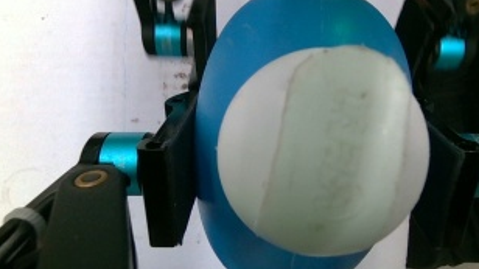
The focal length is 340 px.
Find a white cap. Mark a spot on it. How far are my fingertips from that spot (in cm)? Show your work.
Where the fingertips would meet: pixel (293, 129), depth: about 11.4 cm
White cap: pixel (321, 150), depth: about 6.2 cm
Forward = object depth - fingertip depth = 6.2 - 11.4 = -5.2 cm
Right of the fingertips: about 0.1 cm
Down from the fingertips: about 0.0 cm
Total distance = sqrt(forward^2 + right^2 + down^2) = sqrt((-5.2)^2 + 0.1^2 + 0.0^2) = 5.2 cm
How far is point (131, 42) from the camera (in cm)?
33.2
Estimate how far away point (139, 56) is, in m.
0.333
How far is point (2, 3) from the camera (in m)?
0.321
